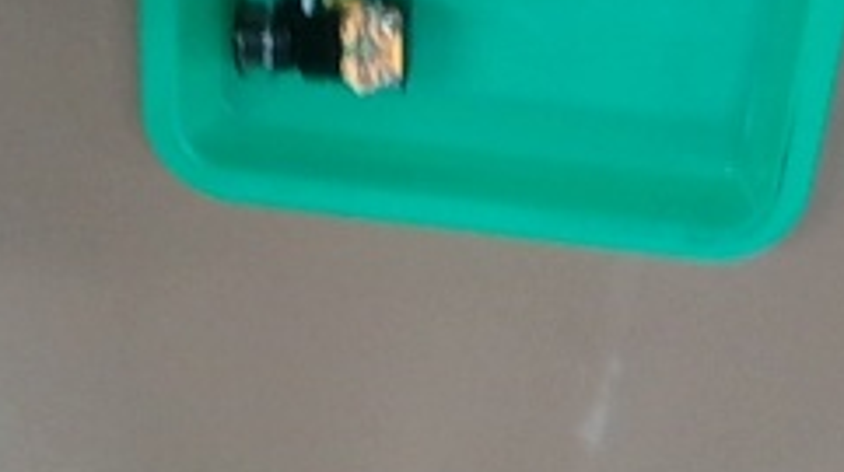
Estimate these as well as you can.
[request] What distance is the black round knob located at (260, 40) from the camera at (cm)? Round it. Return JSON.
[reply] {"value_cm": 52}
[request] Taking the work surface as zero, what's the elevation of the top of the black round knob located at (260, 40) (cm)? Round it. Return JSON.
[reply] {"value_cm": 3}
